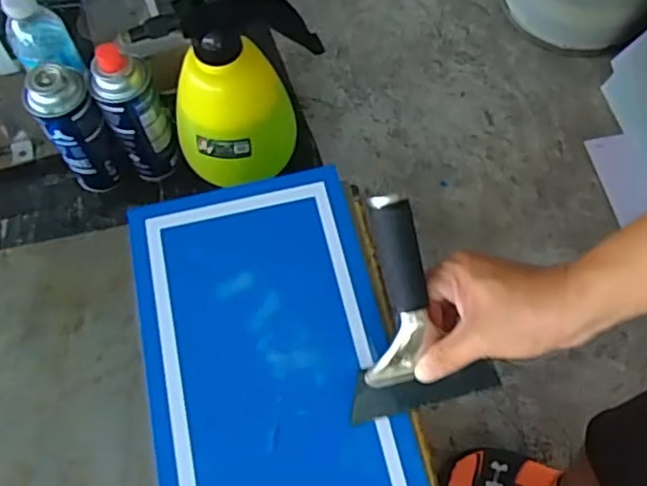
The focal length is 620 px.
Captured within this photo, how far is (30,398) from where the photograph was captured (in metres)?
0.52

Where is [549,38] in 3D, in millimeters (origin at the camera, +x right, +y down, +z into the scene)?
(575, -521, 1589)

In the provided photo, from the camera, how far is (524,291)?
0.42 m

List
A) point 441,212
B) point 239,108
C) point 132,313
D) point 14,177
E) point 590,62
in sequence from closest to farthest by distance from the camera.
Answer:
point 132,313 → point 239,108 → point 14,177 → point 441,212 → point 590,62

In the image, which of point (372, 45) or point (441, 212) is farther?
point (372, 45)

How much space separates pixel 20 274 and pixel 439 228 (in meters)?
0.98

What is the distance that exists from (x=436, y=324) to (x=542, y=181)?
1.10 metres

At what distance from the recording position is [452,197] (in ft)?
4.65

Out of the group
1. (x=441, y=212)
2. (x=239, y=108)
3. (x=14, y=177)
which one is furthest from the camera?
(x=441, y=212)

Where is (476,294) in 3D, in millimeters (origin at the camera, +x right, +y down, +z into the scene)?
(106, 36, 434)

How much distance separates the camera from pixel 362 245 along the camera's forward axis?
56.4 cm

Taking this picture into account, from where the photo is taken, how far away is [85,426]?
0.50 metres

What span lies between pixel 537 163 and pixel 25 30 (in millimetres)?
1144

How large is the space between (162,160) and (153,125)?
59 mm

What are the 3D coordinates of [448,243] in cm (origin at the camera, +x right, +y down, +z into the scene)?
(27.6, 0.1, 138.1)

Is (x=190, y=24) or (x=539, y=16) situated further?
(x=539, y=16)

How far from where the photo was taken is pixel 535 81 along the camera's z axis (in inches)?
61.00

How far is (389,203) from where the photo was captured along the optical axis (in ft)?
1.43

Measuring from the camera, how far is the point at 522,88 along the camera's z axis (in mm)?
1547

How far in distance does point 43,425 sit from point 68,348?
6.5 cm

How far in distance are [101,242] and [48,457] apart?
7.35 inches

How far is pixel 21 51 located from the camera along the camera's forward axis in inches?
27.21

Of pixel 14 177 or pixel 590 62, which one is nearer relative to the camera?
pixel 14 177
